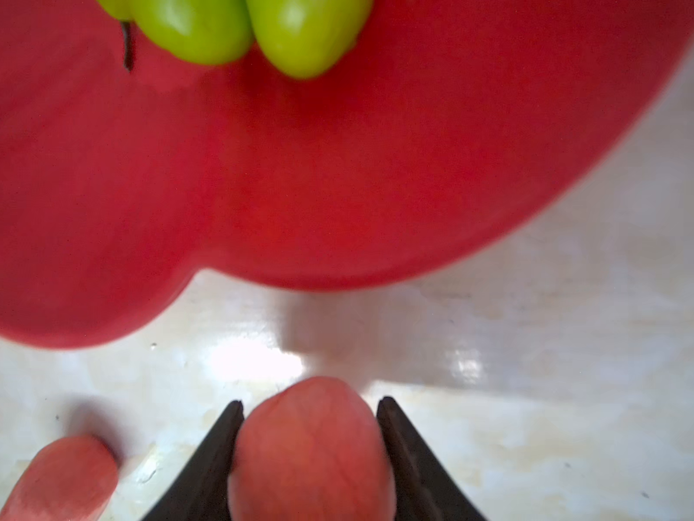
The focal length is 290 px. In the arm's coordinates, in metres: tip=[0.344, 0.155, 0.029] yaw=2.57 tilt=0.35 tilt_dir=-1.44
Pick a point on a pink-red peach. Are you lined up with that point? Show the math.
Pink-red peach: at (312, 450)
Spot straight below the gripper: (308, 414)
Offset right in the image ≈ 0.007 m
Offset up in the image ≈ 0.010 m (as if seen from straight overhead; perspective puts the point's pixel below the landing spot)
Image right, in the arm's axes = (cos(yaw), sin(yaw)) = (cos(2.57), sin(2.57)) = (-0.841, 0.541)
Image up, in the arm's axes = (-sin(yaw), cos(yaw)) = (-0.541, -0.841)
Move = offset right × image right + offset up × image up = 0.007 × (-0.841, 0.541) + 0.010 × (-0.541, -0.841) = (-0.011, -0.005) m
New position = tip + move = (0.344, 0.155) + (-0.011, -0.005) = (0.333, 0.150) m
Distance to move = √((-0.011)² + (-0.005)²) = 0.012 m
Lined up (within 0.02 m)? 0.012 < 0.02, so yes
